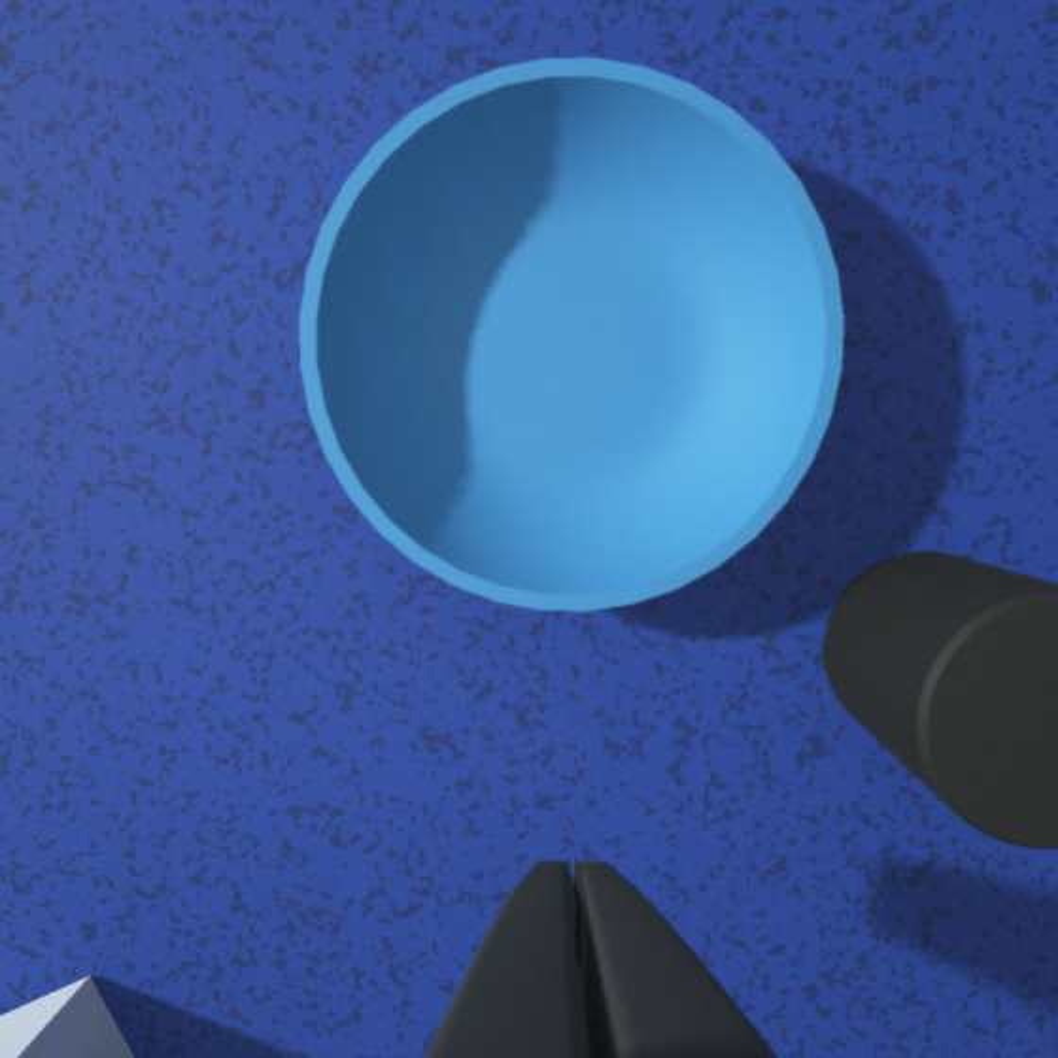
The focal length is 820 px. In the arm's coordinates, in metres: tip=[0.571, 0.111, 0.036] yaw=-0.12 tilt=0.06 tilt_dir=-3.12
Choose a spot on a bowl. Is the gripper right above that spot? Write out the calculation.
Bowl: at (571, 333)
Going straight down, the gripper lands at: (568, 778)
Gap right in the image ≈ -0.002 m
Gap up in the image ≈ 0.092 m
Image right, in the arm's axes = (cos(yaw), sin(yaw)) = (cos(-0.12), sin(-0.12)) = (0.993, -0.120)
Image up, in the arm's axes = (-sin(yaw), cos(yaw)) = (0.120, 0.993)
Move = gap right × image right + gap up × image up = -0.002 × (0.993, -0.120) + 0.092 × (0.120, 0.993) = (0.009, 0.092) m
New position = tip + move = (0.571, 0.111) + (0.009, 0.092) = (0.580, 0.203) m
Length of the move = √(0.009² + 0.092²) = 0.092 m
Lined up (within 0.02 m)? 0.092 ≥ 0.02, so no
